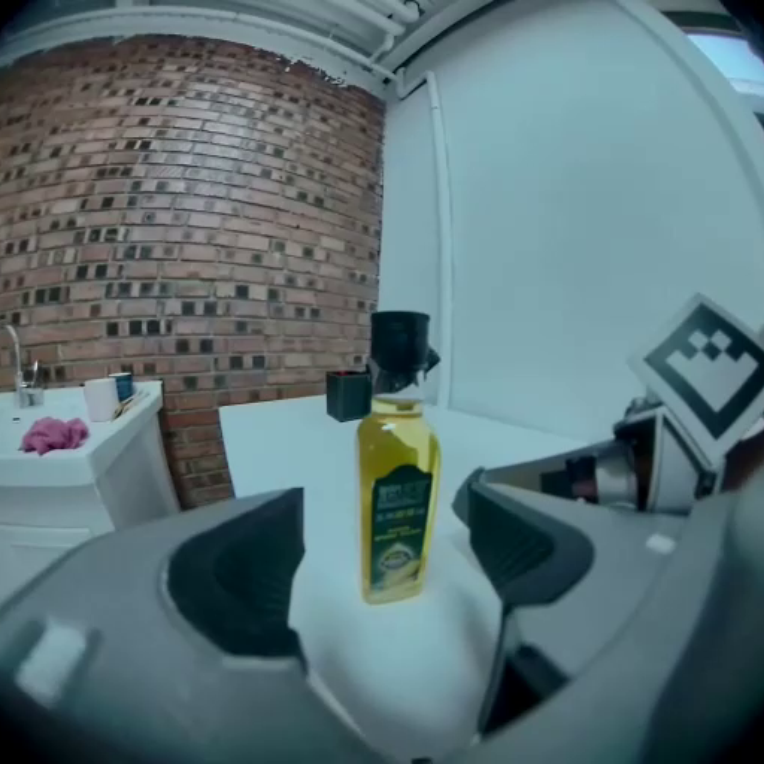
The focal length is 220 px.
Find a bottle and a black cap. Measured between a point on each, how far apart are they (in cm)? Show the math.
Bottle: pixel (399, 454), depth ≈ 10.9 cm
Black cap: pixel (399, 333), depth ≈ 10.9 cm
Offset across the image ≈ 6.0 cm
Depth offset = 10.9 - 10.9 = 0.0 cm
Distance = sqrt(offset across the image^2 + depth offset^2) = sqrt(6.0^2 + 0.0^2) = 6.0 cm
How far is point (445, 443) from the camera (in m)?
0.43
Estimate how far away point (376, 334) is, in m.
0.12
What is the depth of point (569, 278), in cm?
42.2
